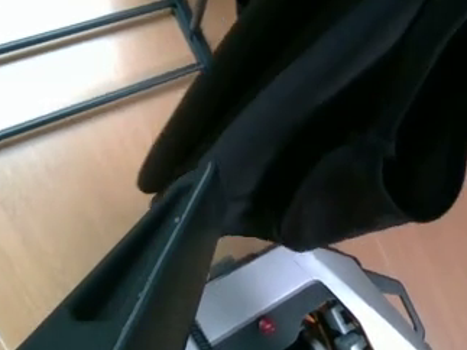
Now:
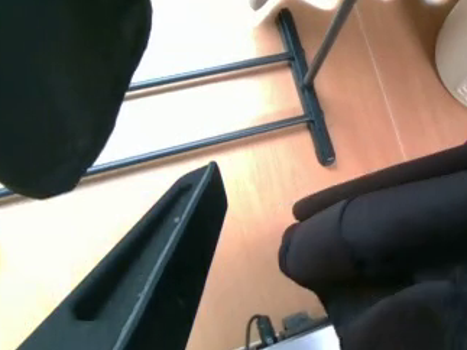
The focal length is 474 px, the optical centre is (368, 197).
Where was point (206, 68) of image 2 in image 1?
[79, 23]
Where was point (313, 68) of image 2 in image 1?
[197, 12]
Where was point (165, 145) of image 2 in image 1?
[49, 110]
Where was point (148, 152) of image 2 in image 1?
[30, 120]
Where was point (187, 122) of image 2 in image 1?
[69, 83]
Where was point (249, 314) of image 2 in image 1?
hidden
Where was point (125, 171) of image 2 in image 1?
[7, 143]
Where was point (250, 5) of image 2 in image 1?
out of view
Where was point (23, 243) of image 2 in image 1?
out of view
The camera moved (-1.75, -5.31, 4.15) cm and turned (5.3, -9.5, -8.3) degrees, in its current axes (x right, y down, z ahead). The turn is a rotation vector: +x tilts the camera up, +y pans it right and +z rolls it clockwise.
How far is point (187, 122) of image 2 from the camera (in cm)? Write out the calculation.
Match in image 1: (69, 83)
Lens distortion: small
Without the rotation = (69, 83) rotated by (-5.3, 9.5, 8.3) degrees = (188, 103)
Disparity in y = 103 - 122 = -19 px
Pixels from centre = 103 - 197 = -94 px
Depth = (focal length * move down - pixels from centre * move ahead) / disparity = (474 * (-5.31) - (-94) * 4.15) / (-19) = (-2516.94 - (-390.1)) / (-19) = -2126.84 / (-19) = 111.9 cm
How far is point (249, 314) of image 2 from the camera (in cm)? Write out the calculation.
Match in image 1: hidden, so can't triangulate
Depth ~ 108.8 cm
